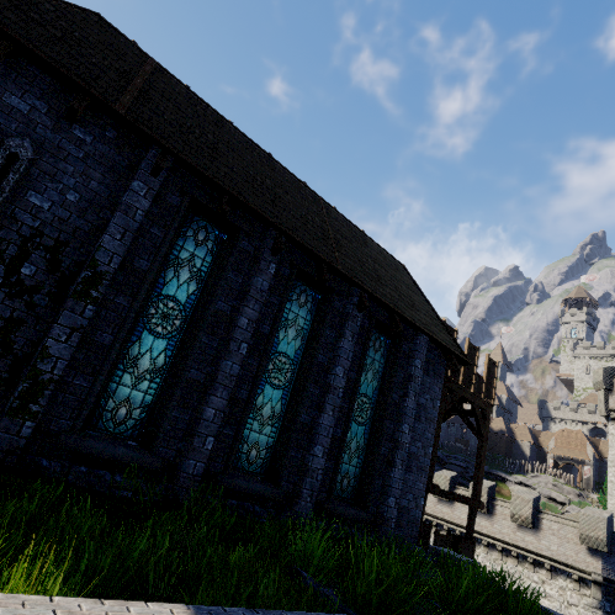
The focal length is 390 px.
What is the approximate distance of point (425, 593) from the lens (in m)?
7.20

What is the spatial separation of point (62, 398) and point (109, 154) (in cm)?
448

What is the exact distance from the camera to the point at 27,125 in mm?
6383

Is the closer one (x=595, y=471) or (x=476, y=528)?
(x=476, y=528)

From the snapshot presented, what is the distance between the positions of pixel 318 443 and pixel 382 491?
2.97 metres

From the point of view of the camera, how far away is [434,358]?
13411mm

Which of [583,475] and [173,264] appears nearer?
[173,264]

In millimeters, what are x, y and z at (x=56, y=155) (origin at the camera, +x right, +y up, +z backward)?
(-4413, 2654, -6627)

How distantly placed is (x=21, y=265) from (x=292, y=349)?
5.77 metres

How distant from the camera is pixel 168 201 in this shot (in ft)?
25.2

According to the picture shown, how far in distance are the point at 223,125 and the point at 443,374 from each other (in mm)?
10408

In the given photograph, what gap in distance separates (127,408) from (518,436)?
82271mm

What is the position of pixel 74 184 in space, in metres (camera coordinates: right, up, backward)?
(-4.17, 2.20, -6.78)

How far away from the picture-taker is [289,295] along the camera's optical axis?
953 cm

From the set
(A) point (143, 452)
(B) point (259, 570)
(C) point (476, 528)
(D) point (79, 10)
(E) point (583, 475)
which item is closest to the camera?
(B) point (259, 570)

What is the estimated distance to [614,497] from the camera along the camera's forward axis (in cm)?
3150

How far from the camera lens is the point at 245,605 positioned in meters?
4.47

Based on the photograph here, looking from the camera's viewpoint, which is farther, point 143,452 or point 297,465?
point 297,465

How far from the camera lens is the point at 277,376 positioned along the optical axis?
9.29m

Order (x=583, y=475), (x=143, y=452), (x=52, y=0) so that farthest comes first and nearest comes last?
(x=583, y=475) → (x=52, y=0) → (x=143, y=452)

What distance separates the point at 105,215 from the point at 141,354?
8.76 ft

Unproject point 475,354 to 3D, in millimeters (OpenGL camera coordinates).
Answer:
(7746, -2166, -18824)

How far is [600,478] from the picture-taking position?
218 feet
